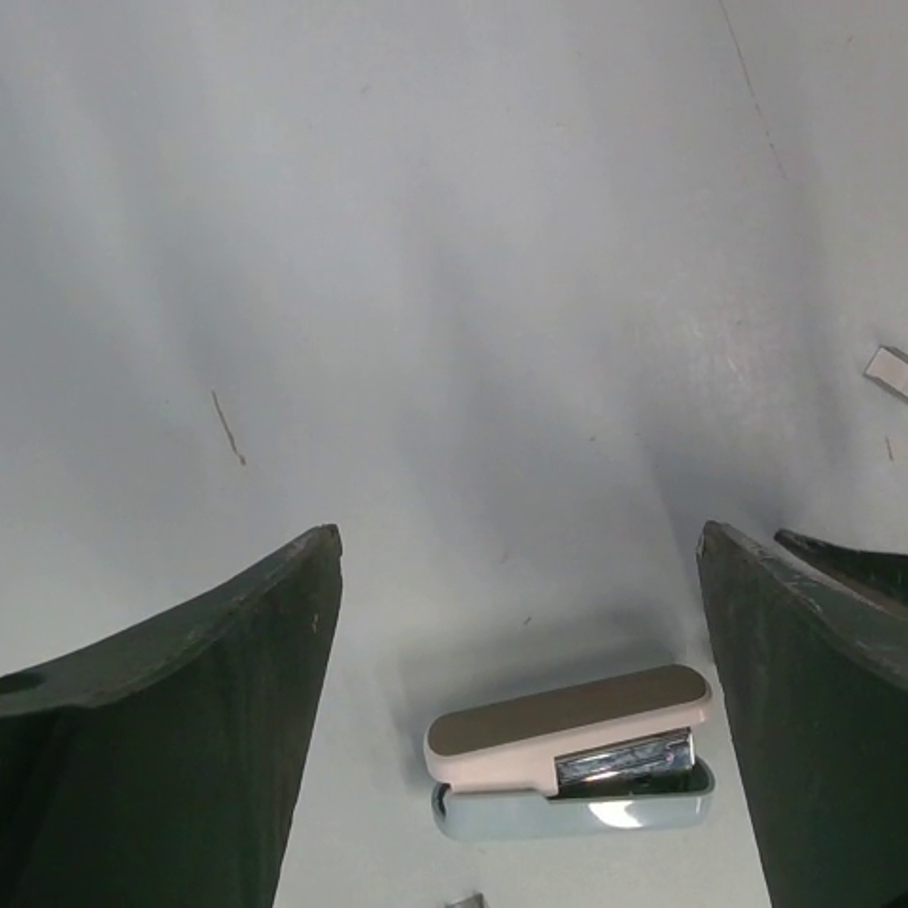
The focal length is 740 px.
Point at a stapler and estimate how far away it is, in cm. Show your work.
Location: (589, 757)
Endpoints: (427, 765), (693, 745)
Size in the image = √((693 − 427)² + (765 − 745)²) = 267 px
Physical size ≈ 9.8 cm
Depth = focal length × physical size / size in the image = 740 × 9.8 / 267 = 27.2 cm
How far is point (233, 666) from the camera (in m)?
0.100
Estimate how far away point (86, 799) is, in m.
0.068
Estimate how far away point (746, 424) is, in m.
0.272
